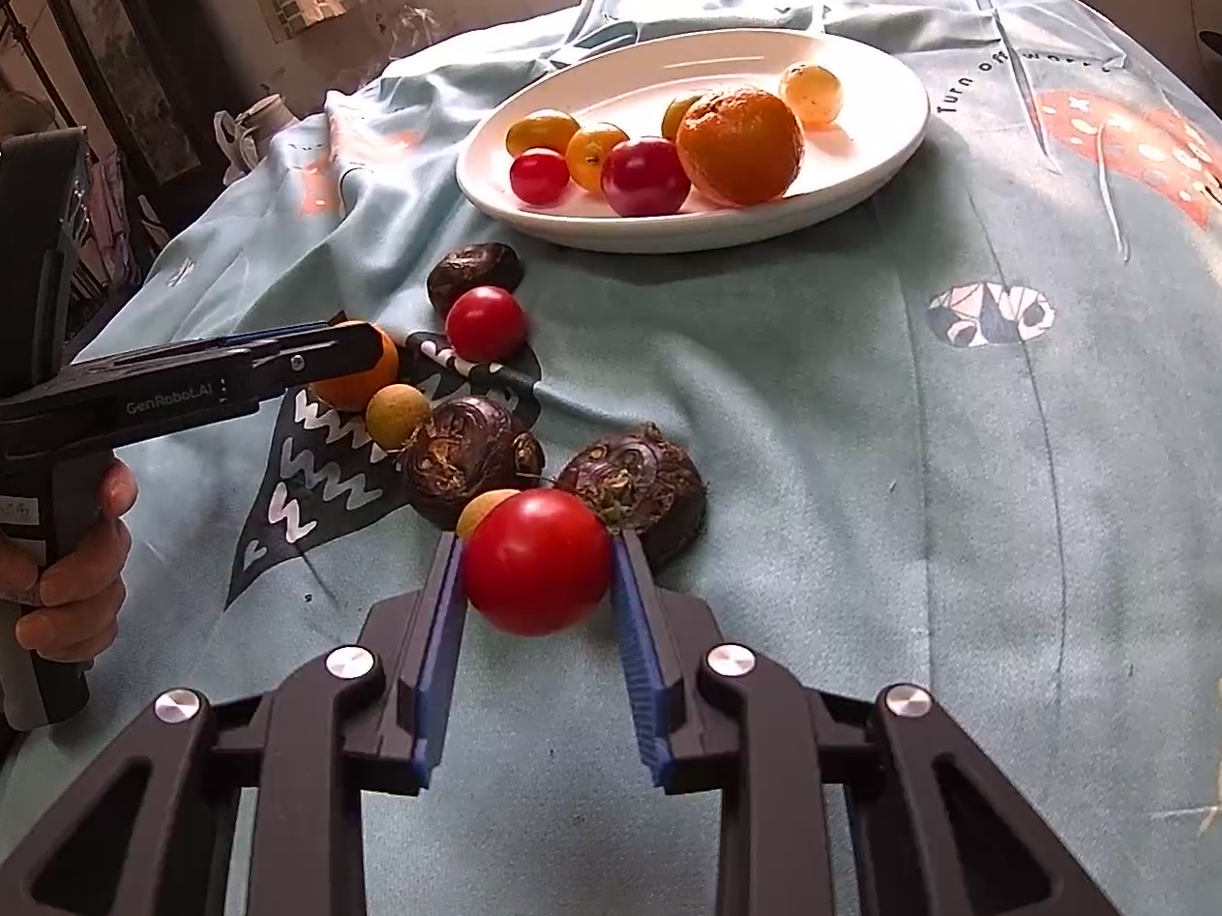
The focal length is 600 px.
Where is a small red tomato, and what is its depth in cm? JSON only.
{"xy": [537, 560], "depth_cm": 10.9}
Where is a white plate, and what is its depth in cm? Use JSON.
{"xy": [628, 88], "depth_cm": 36.2}
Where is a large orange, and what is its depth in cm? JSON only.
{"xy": [741, 140], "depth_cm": 17.7}
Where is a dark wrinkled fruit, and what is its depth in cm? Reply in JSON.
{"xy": [639, 482], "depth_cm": 15.3}
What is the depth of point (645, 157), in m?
0.233
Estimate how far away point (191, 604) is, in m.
0.206
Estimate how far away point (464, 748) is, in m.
0.138
